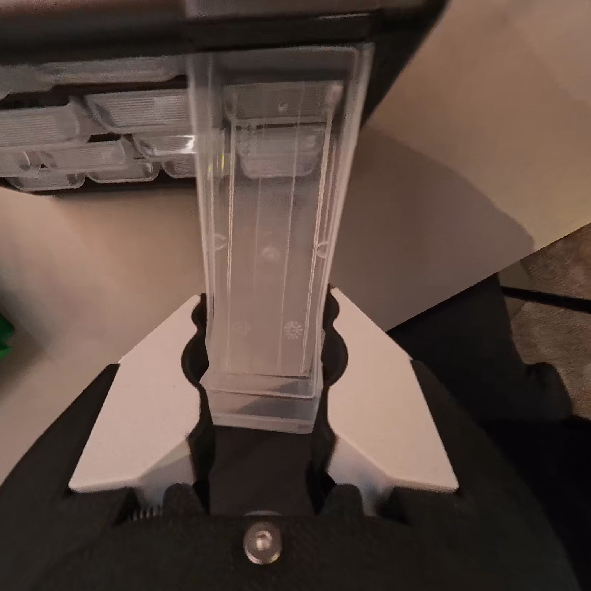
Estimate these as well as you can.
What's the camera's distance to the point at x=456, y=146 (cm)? approx. 30.6cm
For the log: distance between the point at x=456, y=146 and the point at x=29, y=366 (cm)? approx. 46.6cm
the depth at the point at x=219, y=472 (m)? approx. 0.331m
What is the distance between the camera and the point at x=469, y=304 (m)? approx. 0.343m
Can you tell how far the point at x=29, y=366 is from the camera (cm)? approx. 29.9cm
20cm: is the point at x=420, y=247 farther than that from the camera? yes
